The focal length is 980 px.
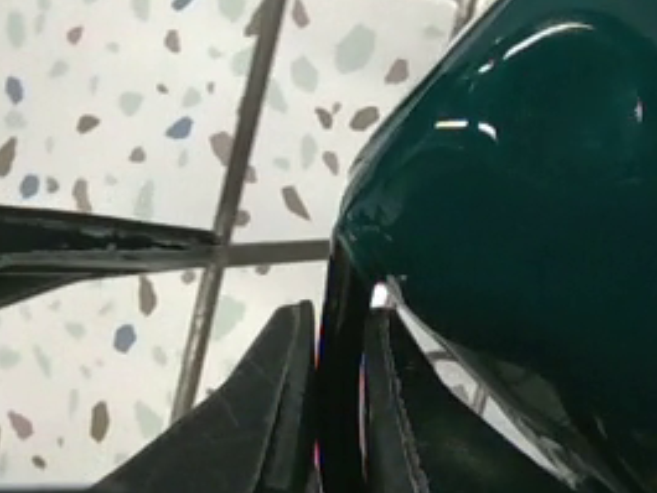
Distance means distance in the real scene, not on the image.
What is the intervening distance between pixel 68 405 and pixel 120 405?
0.038m

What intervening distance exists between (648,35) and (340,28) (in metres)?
0.285

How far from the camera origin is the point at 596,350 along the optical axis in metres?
0.118

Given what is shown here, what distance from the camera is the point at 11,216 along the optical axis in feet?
0.508

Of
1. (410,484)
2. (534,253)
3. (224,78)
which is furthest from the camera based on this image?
(224,78)

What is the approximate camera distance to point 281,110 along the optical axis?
15.93 inches

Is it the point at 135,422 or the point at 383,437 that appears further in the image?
the point at 135,422

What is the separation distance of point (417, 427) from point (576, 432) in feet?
0.128

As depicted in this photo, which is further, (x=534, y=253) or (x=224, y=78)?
(x=224, y=78)

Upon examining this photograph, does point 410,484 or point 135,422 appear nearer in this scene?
point 410,484

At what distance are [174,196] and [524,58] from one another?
0.343m

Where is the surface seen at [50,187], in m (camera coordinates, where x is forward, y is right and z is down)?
(0.492, -0.139, -0.030)

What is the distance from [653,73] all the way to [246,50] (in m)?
0.320

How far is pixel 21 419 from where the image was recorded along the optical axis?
513 mm

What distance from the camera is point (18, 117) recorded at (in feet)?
1.657

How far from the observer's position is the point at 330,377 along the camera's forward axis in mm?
130

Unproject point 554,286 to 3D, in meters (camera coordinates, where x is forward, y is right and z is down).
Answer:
(0.117, 0.027, 0.005)

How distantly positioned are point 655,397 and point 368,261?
0.040m

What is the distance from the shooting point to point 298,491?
79 millimetres

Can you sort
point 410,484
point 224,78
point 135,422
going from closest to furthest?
point 410,484
point 224,78
point 135,422

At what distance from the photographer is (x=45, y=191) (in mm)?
495

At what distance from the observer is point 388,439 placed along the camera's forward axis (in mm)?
93

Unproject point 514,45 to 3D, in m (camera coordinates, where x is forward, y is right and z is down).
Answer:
(0.113, 0.022, -0.024)
